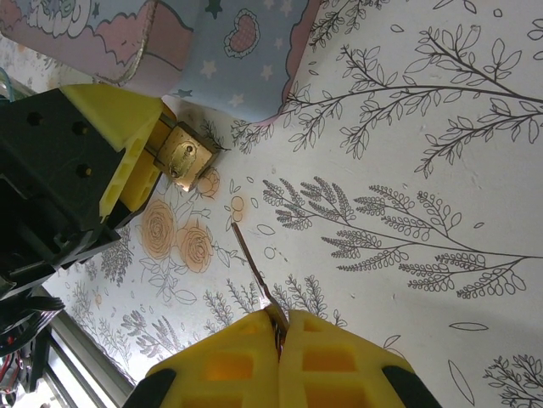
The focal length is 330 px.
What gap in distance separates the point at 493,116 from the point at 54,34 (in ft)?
0.54

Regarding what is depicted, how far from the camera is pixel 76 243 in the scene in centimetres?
14.0

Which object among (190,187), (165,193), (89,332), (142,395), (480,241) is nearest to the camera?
(142,395)

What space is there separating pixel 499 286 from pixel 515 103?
5.7 cm

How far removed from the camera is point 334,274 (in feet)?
0.45

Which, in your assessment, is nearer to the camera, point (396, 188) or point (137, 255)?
point (396, 188)

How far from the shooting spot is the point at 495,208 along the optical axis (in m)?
0.10

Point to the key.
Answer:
(253, 268)

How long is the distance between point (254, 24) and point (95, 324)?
26.2 cm

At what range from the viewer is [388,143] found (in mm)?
125

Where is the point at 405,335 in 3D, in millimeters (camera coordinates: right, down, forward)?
(48, 48, 119)

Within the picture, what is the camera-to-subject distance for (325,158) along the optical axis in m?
0.14

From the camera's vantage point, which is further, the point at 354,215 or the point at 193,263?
the point at 193,263

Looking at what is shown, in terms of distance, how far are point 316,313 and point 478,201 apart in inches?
3.01

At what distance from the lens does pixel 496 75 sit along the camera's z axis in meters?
0.10

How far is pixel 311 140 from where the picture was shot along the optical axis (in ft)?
0.48

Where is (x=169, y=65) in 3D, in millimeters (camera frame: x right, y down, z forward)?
(-33, -43, 103)

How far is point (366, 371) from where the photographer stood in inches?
2.46
